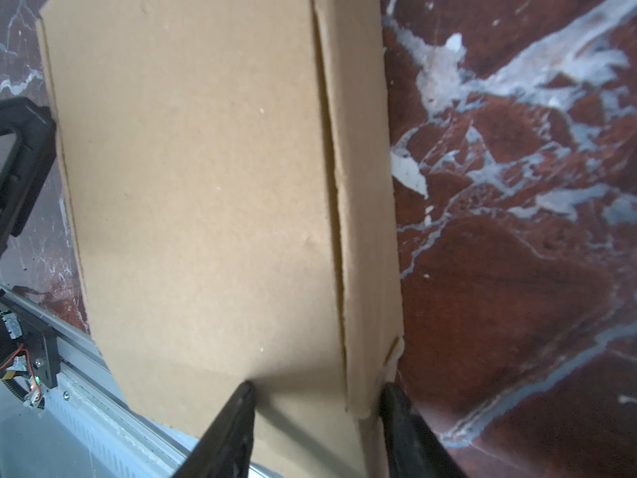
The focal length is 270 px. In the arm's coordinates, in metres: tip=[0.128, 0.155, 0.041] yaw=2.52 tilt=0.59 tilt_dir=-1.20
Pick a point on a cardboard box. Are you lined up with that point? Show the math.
Cardboard box: at (219, 103)
Spot straight below the gripper: (316, 394)
Error right in the image: about -0.026 m
Error up in the image: about 0.090 m
Image right, in the arm's axes = (cos(yaw), sin(yaw)) = (cos(2.52), sin(2.52)) = (-0.813, 0.582)
Image up, in the arm's axes = (-sin(yaw), cos(yaw)) = (-0.582, -0.813)
Move = error right * image right + error up * image up = -0.026 * (-0.813, 0.582) + 0.090 * (-0.582, -0.813) = (-0.031, -0.088) m
New position = tip + move = (0.128, 0.155) + (-0.031, -0.088) = (0.097, 0.067) m
Length of the move = sqrt((-0.031)^2 + (-0.088)^2) = 0.093 m
Lined up (within 0.02 m)? 0.093 >= 0.02, so no
